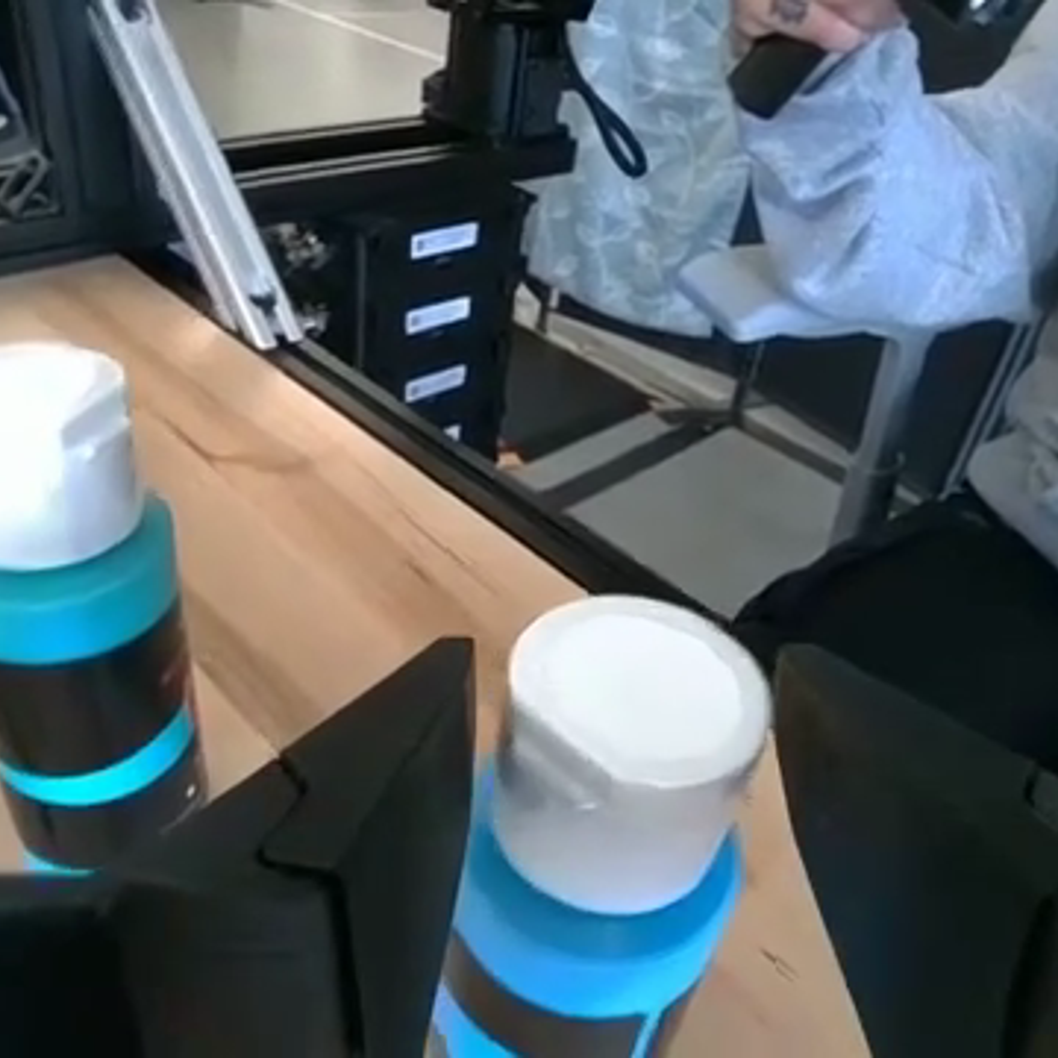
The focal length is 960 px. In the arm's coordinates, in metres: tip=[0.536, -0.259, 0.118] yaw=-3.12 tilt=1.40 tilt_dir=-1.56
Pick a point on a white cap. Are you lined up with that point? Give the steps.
White cap: pixel (612, 780)
Spot straight below the gripper: (635, 702)
Offset right in the picture: about -0.004 m
Offset up in the picture: about -0.019 m
Picture right, in the arm's axes = (cos(yaw), sin(yaw)) = (cos(-3.12), sin(-3.12)) = (-1.000, -0.022)
Picture up, in the arm's axes = (-sin(yaw), cos(yaw)) = (0.022, -1.000)
Move = offset right * picture right + offset up * picture up = -0.004 * (-1.000, -0.022) + (-0.019) * (0.022, -1.000) = (0.004, 0.019) m
Goal = tip + move = (0.536, -0.259) + (0.004, 0.019) = (0.540, -0.240) m
Distance to move = sqrt(0.004^2 + 0.019^2) = 0.019 m
Lined up (within 0.02 m)? 0.019 < 0.02, so yes
